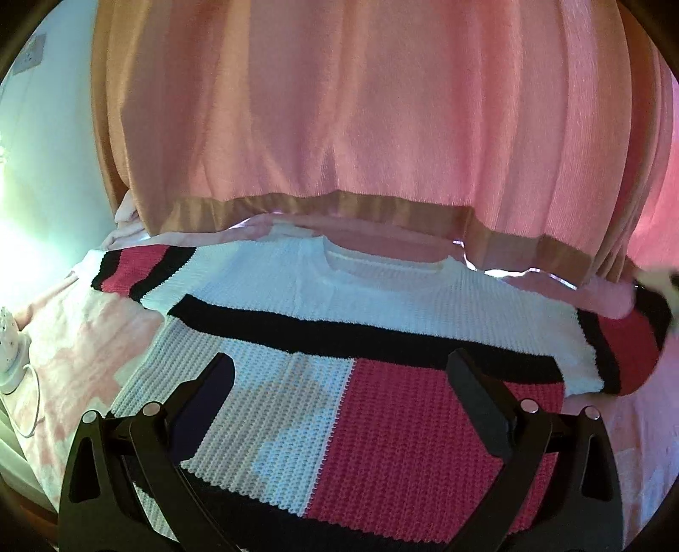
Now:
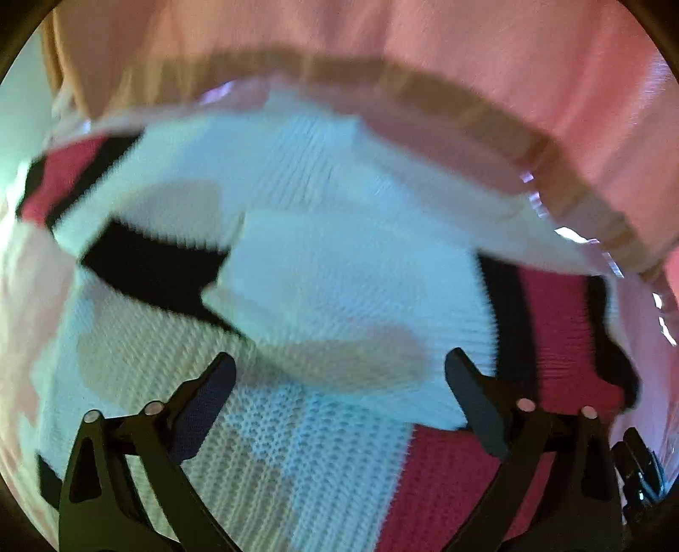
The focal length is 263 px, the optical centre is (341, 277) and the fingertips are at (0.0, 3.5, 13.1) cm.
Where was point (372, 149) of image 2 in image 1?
[333, 257]
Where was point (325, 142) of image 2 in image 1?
[305, 255]
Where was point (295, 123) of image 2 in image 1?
[287, 245]
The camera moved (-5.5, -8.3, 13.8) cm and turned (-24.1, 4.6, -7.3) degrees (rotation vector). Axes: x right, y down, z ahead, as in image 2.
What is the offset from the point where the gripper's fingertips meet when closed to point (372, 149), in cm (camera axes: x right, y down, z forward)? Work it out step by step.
In image 1: (333, 257)
Lens distortion: too large to triangulate
Depth by eye ≈ 19.3 cm
Right of the camera ≈ 2.6 cm
Down from the camera ≈ -10.3 cm
From the fingertips = (right, down, depth) - fingertips = (2.6, -10.3, 19.3) - (0.0, 3.5, 13.1) = (2.6, -13.8, 6.2) cm
Between the fingers? no
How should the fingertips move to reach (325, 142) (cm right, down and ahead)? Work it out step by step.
In image 1: (305, 255)
Lens distortion: small
Corrected for the turn = (305, 255) rotated by (24.1, -4.6, 7.3) degrees = (288, 124)
Disparity in x = 288 - 325 = -37 px
Pixels from centre = 288 - 341 = -53 px
Depth = (focal length × move right - pixels from centre × move ahead) / disparity = (263 × (-5.5) - (-53) × 13.8) / (-37) = (-1446.5 - (-731.4)) / (-37) = -715.1 / (-37) = 19.3 cm
Right of the camera ≈ -1.3 cm
Down from the camera ≈ -11.0 cm
From the fingertips = (right, down, depth) - fingertips = (-1.3, -11.0, 19.3) - (0.0, 3.5, 13.1) = (-1.3, -14.5, 6.2) cm
Between the fingers? no
